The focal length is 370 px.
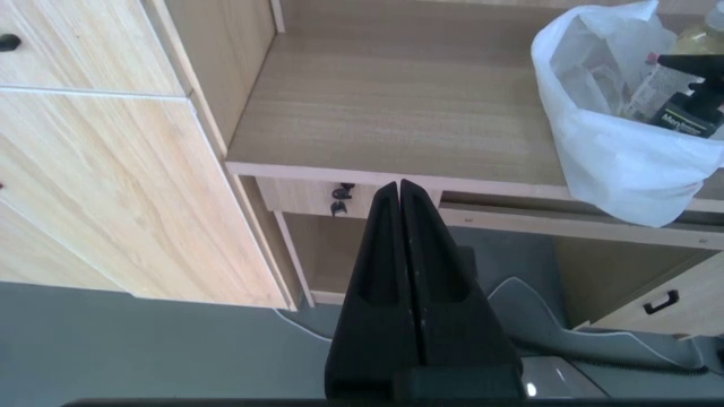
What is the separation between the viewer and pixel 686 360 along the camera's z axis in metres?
1.067

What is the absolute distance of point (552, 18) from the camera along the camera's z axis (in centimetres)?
76.2

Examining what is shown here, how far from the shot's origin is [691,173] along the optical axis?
422 millimetres

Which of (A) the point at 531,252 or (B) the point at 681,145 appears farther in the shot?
(A) the point at 531,252

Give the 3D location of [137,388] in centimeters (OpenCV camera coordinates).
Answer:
(-62.5, 50.7, 103.4)

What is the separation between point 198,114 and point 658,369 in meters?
1.345

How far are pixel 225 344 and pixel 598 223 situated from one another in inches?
39.84

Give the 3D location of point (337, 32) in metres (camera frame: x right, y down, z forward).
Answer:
(-0.042, -0.338, 0.709)

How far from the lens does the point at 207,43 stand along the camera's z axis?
45.8cm

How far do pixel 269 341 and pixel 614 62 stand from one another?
3.502 feet

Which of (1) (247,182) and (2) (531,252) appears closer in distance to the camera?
(1) (247,182)

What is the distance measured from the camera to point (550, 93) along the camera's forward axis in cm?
51.0

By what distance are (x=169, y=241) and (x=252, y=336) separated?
0.491 m

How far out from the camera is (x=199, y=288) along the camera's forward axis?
3.143ft

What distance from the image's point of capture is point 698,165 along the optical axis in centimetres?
41.4

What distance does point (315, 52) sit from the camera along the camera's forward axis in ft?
2.198

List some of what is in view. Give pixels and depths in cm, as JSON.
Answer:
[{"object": "bag", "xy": [611, 147], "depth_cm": 44.2}]

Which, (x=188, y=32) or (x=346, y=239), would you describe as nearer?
(x=188, y=32)
